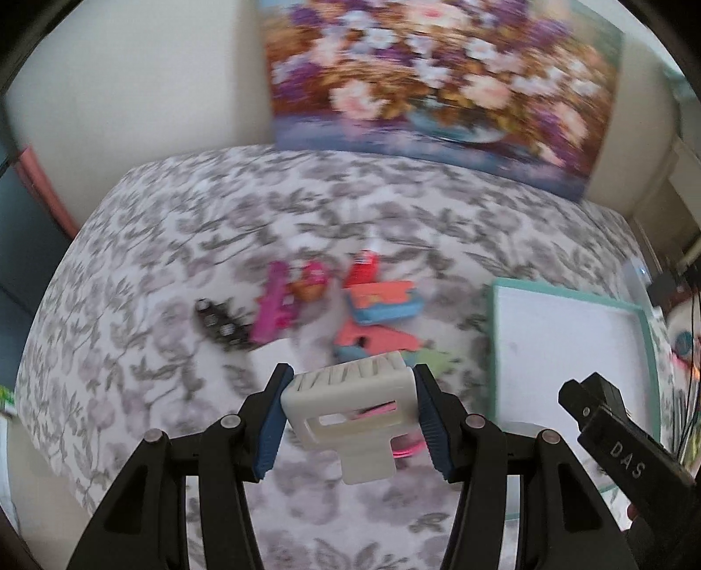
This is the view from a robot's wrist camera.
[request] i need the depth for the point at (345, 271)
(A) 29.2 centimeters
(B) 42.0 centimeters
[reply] A
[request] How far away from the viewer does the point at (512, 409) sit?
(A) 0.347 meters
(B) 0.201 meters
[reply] B
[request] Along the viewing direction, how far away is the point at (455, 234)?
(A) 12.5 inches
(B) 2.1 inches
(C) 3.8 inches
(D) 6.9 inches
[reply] A
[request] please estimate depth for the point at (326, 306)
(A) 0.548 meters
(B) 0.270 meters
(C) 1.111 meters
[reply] B
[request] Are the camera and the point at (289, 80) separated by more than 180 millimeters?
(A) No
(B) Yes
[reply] B
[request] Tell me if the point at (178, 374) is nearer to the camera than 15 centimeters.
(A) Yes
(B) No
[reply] B
